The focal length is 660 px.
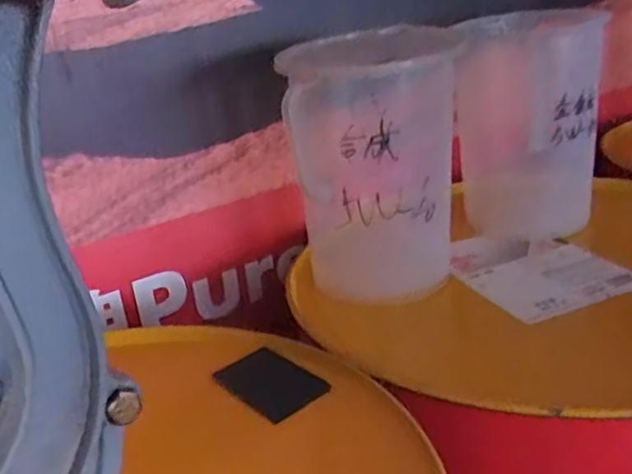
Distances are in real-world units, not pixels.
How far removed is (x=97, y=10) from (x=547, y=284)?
59.0cm

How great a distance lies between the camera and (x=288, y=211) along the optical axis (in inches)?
35.71

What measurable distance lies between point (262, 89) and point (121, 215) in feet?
0.755

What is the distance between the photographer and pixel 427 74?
25.99 inches

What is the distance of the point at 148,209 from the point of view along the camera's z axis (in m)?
0.804

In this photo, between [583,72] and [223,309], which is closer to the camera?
[583,72]

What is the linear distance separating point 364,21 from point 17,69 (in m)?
1.002

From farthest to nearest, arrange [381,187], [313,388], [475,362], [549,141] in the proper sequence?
1. [475,362]
2. [549,141]
3. [381,187]
4. [313,388]

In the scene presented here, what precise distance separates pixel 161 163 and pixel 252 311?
246mm

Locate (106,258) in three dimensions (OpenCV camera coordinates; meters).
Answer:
(-0.250, 0.026, 0.789)

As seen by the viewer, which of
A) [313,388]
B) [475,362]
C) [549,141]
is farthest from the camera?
[475,362]

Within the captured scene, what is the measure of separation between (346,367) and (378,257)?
0.156m

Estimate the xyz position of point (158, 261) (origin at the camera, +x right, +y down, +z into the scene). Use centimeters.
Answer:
(-19.9, 3.1, 83.4)

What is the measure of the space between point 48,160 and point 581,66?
2.074 feet

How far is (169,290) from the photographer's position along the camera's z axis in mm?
844

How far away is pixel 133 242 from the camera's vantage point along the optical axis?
0.805m

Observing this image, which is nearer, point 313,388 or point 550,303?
point 313,388

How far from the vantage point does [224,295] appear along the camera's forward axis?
2.924ft

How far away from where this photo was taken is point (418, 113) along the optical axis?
0.666 meters

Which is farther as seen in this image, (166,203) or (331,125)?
(166,203)

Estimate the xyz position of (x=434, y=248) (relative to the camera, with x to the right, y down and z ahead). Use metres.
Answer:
(0.131, 0.013, 0.728)

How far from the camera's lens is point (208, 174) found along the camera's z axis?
828 mm

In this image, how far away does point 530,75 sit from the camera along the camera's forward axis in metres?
0.793
